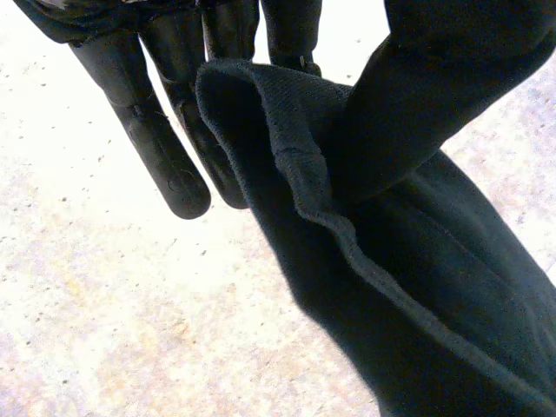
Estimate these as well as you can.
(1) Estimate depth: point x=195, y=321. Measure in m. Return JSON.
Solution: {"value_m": 0.613}
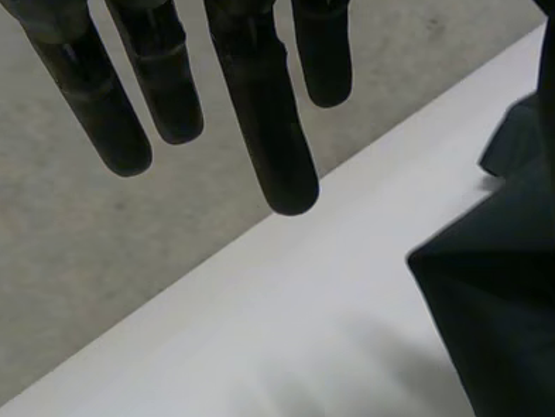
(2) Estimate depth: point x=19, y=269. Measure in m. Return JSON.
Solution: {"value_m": 0.580}
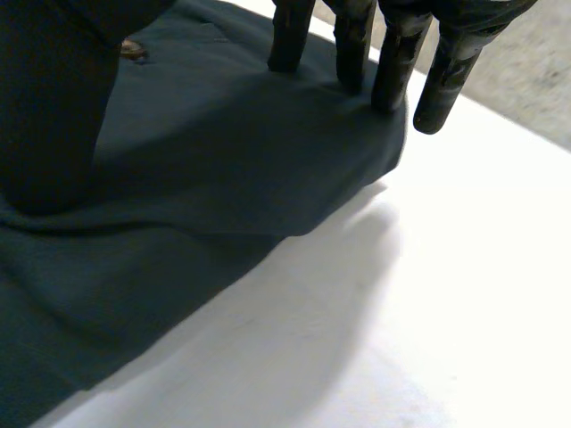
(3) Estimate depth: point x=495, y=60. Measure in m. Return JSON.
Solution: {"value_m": 0.535}
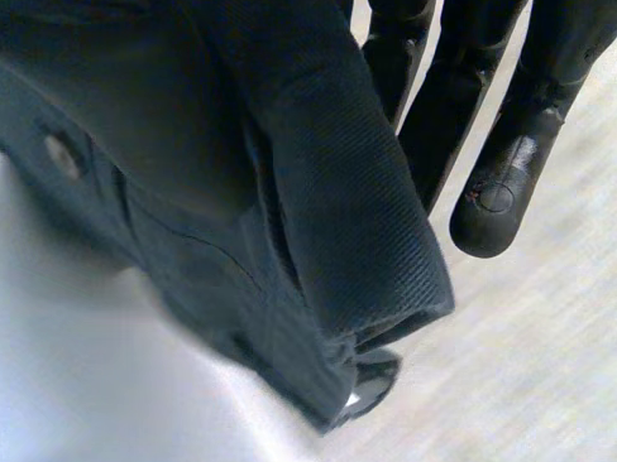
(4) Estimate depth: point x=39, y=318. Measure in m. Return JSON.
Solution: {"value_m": 0.483}
